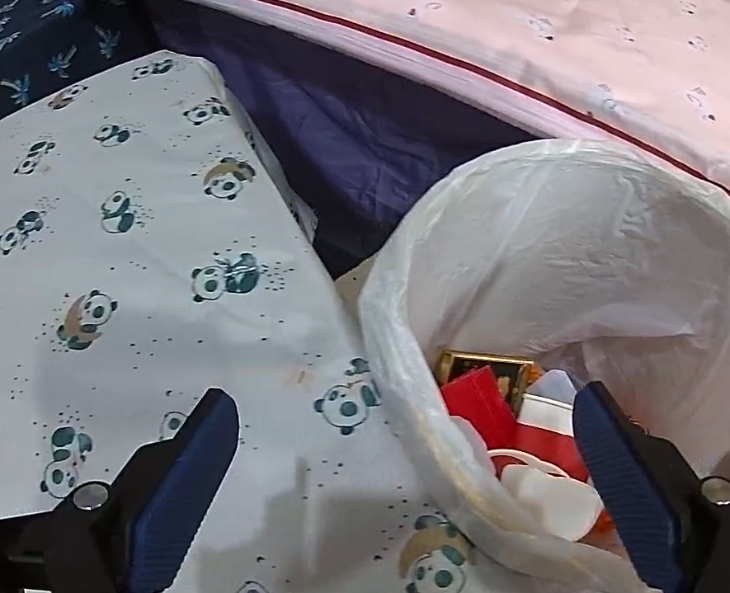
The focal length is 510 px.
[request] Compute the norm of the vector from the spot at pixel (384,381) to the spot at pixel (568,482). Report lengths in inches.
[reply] It's about 5.4 inches.
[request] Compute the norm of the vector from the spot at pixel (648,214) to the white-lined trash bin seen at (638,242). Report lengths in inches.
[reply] It's about 1.0 inches.
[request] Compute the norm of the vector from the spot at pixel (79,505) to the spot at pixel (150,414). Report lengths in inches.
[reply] It's about 5.7 inches.
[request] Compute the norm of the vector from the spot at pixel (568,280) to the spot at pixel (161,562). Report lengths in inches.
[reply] It's about 13.8 inches.
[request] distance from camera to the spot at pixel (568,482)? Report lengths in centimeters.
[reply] Estimated at 25.6 centimeters.
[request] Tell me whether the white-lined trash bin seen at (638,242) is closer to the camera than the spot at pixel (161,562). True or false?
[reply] False
